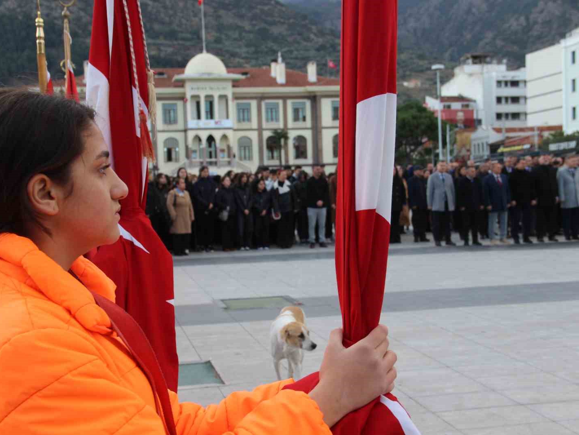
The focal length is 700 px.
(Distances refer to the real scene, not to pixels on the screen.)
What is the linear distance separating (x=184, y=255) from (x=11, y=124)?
14.5 metres

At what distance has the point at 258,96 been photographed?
74595 mm

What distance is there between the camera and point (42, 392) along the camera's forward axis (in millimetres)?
1123

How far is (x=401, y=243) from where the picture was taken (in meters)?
16.9

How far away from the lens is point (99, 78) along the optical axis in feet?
9.27

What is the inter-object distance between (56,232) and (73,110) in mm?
252

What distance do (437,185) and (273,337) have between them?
1110cm

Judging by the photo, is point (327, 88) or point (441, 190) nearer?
point (441, 190)

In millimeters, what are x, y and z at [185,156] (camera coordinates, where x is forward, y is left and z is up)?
(73393, 10905, 6395)

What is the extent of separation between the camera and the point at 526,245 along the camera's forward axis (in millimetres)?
15390

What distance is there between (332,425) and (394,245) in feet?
49.2

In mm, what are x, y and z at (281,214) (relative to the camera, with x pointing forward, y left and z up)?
(16452, 191, 82)

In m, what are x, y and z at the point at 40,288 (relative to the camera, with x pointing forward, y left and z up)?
(1.27, 0.45, -0.13)

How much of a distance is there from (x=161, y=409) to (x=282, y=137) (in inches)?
2878

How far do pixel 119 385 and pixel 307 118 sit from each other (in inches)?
2924

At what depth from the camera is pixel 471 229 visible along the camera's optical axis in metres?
15.5

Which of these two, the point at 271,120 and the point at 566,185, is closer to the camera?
the point at 566,185

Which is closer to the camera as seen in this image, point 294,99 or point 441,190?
point 441,190

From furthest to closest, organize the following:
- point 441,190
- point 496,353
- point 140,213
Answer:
point 441,190 → point 496,353 → point 140,213

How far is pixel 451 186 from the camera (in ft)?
51.7

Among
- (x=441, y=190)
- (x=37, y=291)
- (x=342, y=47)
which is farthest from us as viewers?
(x=441, y=190)

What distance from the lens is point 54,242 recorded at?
4.64 ft

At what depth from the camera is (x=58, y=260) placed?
1428 mm
